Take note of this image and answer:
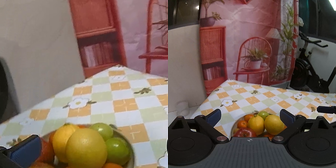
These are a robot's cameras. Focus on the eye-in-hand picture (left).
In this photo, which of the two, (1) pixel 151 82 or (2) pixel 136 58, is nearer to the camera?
(1) pixel 151 82

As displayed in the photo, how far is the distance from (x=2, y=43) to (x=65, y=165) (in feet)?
3.831

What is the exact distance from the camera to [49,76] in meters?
1.307

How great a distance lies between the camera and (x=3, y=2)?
44.81 inches

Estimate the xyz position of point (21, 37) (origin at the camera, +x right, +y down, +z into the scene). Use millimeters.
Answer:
(-422, -310, 1218)

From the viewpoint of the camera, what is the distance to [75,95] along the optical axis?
54.4cm

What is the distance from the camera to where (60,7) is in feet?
3.650

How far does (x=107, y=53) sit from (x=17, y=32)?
26.60 inches

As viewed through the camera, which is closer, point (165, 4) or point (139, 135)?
point (139, 135)

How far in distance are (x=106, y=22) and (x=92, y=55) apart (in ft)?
0.564

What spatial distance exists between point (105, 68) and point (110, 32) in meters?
0.178

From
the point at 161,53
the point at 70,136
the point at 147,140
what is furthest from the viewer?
the point at 161,53

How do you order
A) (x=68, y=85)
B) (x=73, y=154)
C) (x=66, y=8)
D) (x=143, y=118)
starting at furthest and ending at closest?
(x=68, y=85) → (x=66, y=8) → (x=143, y=118) → (x=73, y=154)

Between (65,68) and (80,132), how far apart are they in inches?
40.72

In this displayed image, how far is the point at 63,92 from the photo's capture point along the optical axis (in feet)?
1.911

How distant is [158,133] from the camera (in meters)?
0.329

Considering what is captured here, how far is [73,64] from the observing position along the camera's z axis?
124.1cm

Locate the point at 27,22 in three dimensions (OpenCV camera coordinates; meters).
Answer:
(-0.377, -0.398, 1.177)

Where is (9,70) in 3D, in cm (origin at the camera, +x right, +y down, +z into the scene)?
(-54.4, -10.1, 132.0)

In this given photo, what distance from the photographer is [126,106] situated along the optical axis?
440mm

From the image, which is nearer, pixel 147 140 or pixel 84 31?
pixel 147 140

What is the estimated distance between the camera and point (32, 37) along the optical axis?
1.213 metres

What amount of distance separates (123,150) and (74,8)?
71.5cm
